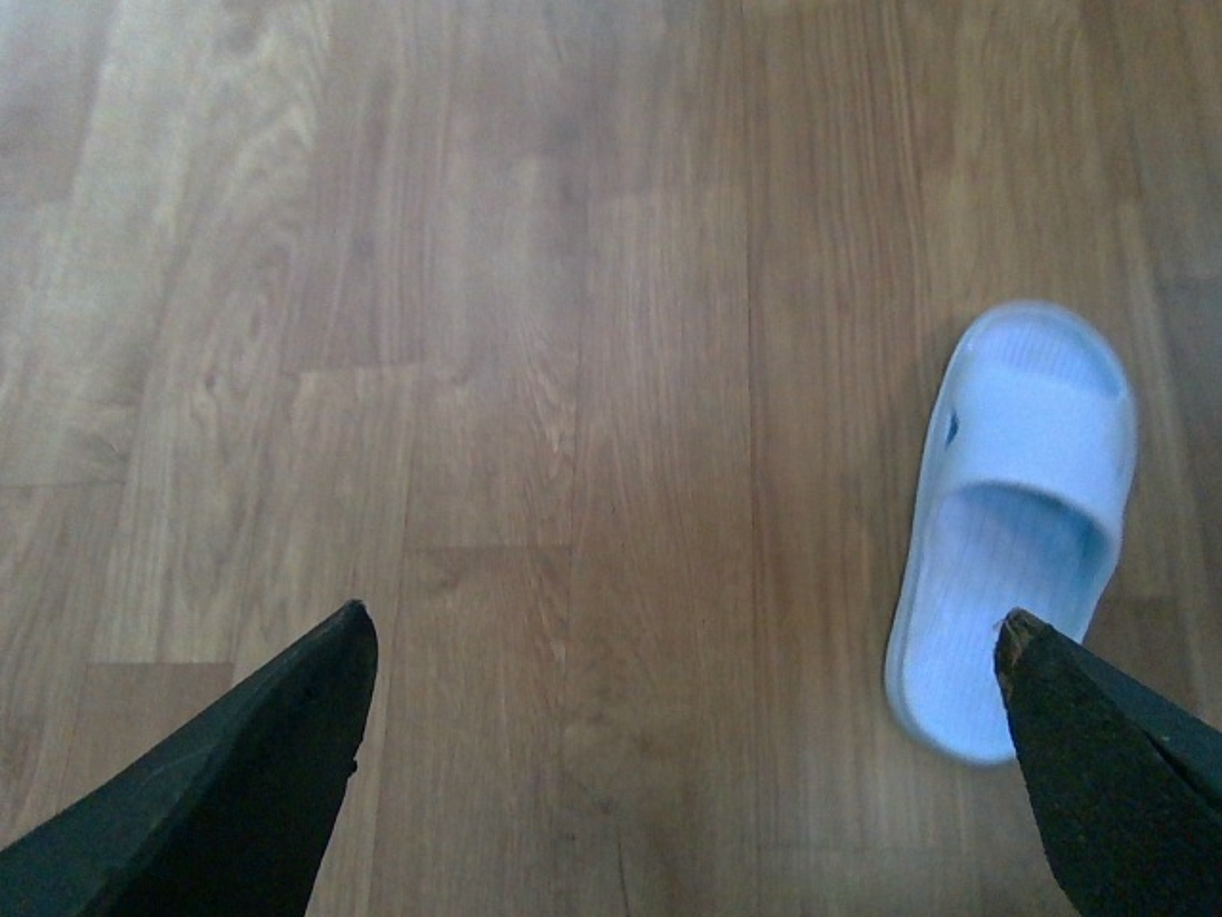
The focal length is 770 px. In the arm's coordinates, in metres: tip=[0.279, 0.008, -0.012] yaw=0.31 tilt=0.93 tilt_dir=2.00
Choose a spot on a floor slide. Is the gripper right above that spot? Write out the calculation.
Floor slide: pixel (1022, 516)
Spot straight below the gripper: (712, 746)
Offset right in the image: about 0.165 m
Offset up in the image: about 0.111 m
Image right, in the arm's axes = (cos(yaw), sin(yaw)) = (cos(0.31), sin(0.31)) = (0.952, 0.305)
Image up, in the arm's axes = (-sin(yaw), cos(yaw)) = (-0.305, 0.952)
Move = offset right * image right + offset up * image up = 0.165 * (0.952, 0.305) + 0.111 * (-0.305, 0.952) = (0.123, 0.156) m
Goal = tip + move = (0.279, 0.008) + (0.123, 0.156) = (0.402, 0.164) m
Length of the move = sqrt(0.123^2 + 0.156^2) = 0.199 m
Lined up (within 0.02 m)? 0.199 >= 0.02, so no
